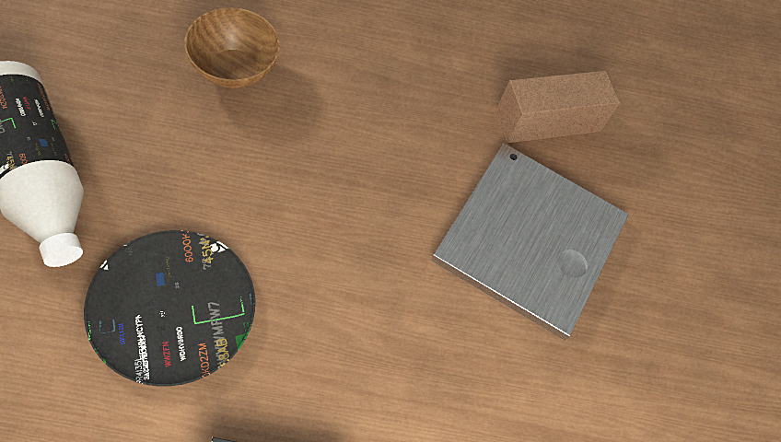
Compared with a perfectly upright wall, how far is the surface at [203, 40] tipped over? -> Roughly 34°.
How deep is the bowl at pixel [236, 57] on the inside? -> Roughly 4 cm.
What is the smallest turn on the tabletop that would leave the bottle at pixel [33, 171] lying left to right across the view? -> Roughly 63°.
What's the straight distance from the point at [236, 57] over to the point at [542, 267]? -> Roughly 37 cm.
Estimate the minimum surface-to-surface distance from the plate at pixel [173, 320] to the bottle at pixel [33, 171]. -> Roughly 2 cm.
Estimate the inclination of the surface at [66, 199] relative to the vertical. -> Roughly 35°.
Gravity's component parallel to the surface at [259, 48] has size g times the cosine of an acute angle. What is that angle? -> Roughly 39°.
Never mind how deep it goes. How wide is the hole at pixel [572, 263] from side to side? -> Roughly 3 cm.
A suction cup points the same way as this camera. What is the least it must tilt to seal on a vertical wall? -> Roughly 61°.
